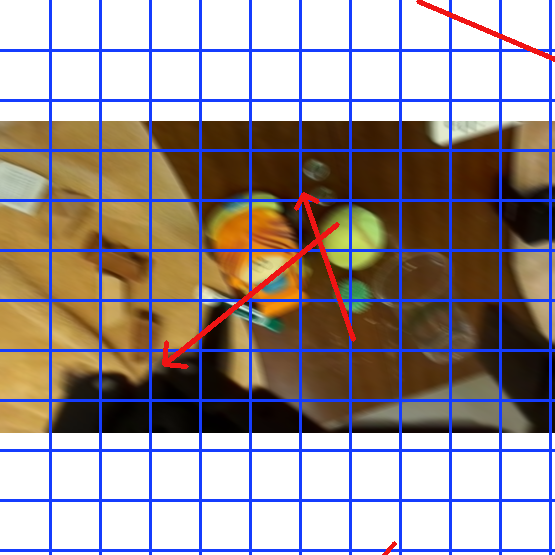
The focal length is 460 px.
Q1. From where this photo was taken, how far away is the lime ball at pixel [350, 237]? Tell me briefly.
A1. It's roughly 17.3 inches from the lens.

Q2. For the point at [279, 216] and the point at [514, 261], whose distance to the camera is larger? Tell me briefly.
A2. The point at [514, 261] is further away.

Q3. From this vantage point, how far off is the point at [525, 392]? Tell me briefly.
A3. That's 5.3 inches.

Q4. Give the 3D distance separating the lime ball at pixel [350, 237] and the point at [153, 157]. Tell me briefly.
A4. approx 7.6 inches

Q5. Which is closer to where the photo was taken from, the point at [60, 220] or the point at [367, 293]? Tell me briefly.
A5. Should be the point at [60, 220].

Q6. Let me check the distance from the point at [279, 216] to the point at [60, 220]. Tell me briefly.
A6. Straight line: 7.5 inches.

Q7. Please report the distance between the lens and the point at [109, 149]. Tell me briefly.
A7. Maybe 15.1 inches.

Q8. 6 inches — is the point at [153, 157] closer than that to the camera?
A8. No.

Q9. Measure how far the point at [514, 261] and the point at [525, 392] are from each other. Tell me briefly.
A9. Just about 19.7 inches.

